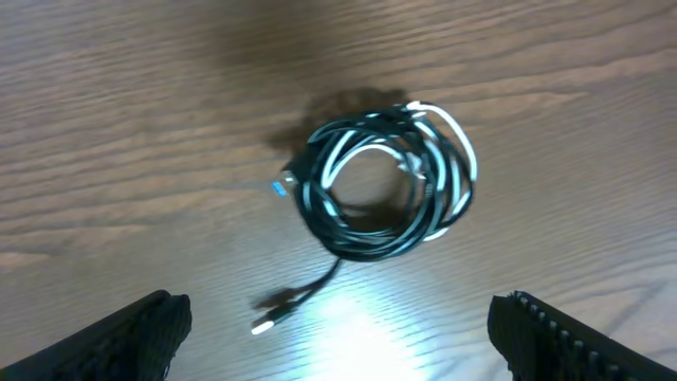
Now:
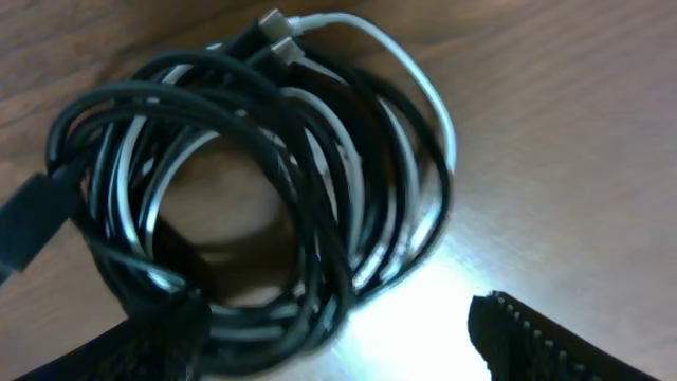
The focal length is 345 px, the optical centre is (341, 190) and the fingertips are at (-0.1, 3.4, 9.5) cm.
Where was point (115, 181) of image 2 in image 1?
[332, 157]
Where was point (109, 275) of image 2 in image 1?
[313, 203]
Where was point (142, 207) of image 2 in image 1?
[331, 174]
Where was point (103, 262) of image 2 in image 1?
[313, 196]
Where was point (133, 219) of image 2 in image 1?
[328, 178]
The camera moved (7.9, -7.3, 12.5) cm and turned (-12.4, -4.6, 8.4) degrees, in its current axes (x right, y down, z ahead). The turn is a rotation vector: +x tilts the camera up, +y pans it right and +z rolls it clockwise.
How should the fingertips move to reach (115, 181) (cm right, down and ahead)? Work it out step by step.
In image 1: (332, 157)
Lens distortion: small
Corrected for the turn = (332, 157) rotated by (12.4, 4.6, -8.4) degrees = (349, 79)
Shift in x = 349 - 115 = 234 px
Pixels from centre = 349 - 341 = 8 px
Depth = (focal length × move right - pixels from centre × move ahead) / shift = (345 × 7.9 - 8 × 12.5) / 234 = (2725.5 - 100) / 234 = 2625.5 / 234 = 11.2 cm
Right of the camera = (x - centre x) × depth / focal length = (115 - 341) × 11.2 / 345 = -7.3 cm
Down from the camera = (y - centre y) × depth / focal length = (181 - 190) × 11.2 / 345 = -0.3 cm
Offset = (right, down, depth) - fingertips = (-7.3, -0.3, 11.2) - (-0.1, 3.4, 9.5) = (-7.2, -3.7, 1.7) cm
Between the fingers? no
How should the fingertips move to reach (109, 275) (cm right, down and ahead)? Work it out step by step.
In image 1: (313, 203)
Lens distortion: small
Corrected for the turn = (313, 203) rotated by (12.4, 4.6, -8.4) degrees = (337, 130)
Shift in x = 337 - 109 = 228 px
Pixels from centre = 337 - 341 = -4 px
Depth = (focal length × move right - pixels from centre × move ahead) / shift = (345 × 7.9 - (-4) × 12.5) / 228 = (2725.5 - (-50)) / 228 = 2775.5 / 228 = 12.2 cm
Right of the camera = (x - centre x) × depth / focal length = (109 - 341) × 12.2 / 345 = -8.2 cm
Down from the camera = (y - centre y) × depth / focal length = (275 - 190) × 12.2 / 345 = 3.0 cm
Offset = (right, down, depth) - fingertips = (-8.2, 3.0, 12.2) - (-0.1, 3.4, 9.5) = (-8.1, -0.4, 2.7) cm
Between the fingers? no
